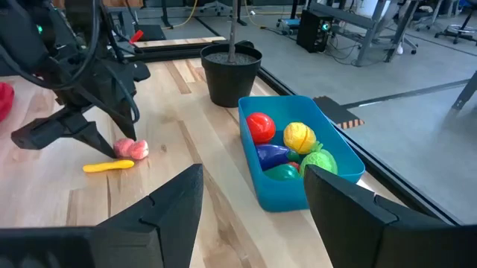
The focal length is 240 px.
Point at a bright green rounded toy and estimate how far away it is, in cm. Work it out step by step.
Pixel: (320, 158)
Edge pixels: (303, 159), (333, 157)
Span in the image = √((333 − 303)² + (159 − 157)²) = 30 px
Actual span ≈ 3.9 cm
Distance = focal length × actual span / span in the image = 240 × 3.9 / 30 = 31.2 cm
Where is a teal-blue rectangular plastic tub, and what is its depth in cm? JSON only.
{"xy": [280, 194], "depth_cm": 27.8}
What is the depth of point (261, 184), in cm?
28.2
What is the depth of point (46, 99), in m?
0.474
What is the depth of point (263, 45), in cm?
348.4
